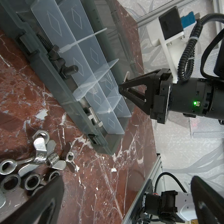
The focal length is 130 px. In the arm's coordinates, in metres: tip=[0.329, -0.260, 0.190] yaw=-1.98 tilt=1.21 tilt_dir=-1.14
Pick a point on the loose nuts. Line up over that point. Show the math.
Loose nuts: at (37, 155)
Where the gripper would land: (18, 171)
Offset right in the image ≈ 0.014 m
Offset up in the image ≈ 0.019 m
Image right, in the arm's axes = (cos(yaw), sin(yaw)) = (cos(-1.98), sin(-1.98)) = (-0.398, -0.917)
Image up, in the arm's axes = (-sin(yaw), cos(yaw)) = (0.917, -0.398)
Move = offset right · image right + offset up · image up = 0.014 · (-0.398, -0.917) + 0.019 · (0.917, -0.398) = (0.012, -0.020) m
Target = tip + move = (0.329, -0.260) + (0.012, -0.020) = (0.341, -0.280) m
Length of the move = √(0.012² + (-0.020)²) = 0.023 m
Lined up already (within 0.02 m)? 0.023 ≥ 0.02, so no
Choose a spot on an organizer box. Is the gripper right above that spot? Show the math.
Organizer box: at (58, 85)
Where the gripper would land: (18, 171)
Offset right in the image ≈ 0.014 m
Offset up in the image ≈ 0.119 m
Image right, in the arm's axes = (cos(yaw), sin(yaw)) = (cos(-1.98), sin(-1.98)) = (-0.398, -0.917)
Image up, in the arm's axes = (-sin(yaw), cos(yaw)) = (0.917, -0.398)
Move = offset right · image right + offset up · image up = 0.014 · (-0.398, -0.917) + 0.119 · (0.917, -0.398) = (0.104, -0.060) m
Target = tip + move = (0.329, -0.260) + (0.104, -0.060) = (0.433, -0.320) m
Length of the move = √(0.104² + (-0.060)²) = 0.120 m
Lined up (within 0.02 m)? 0.120 ≥ 0.02, so no
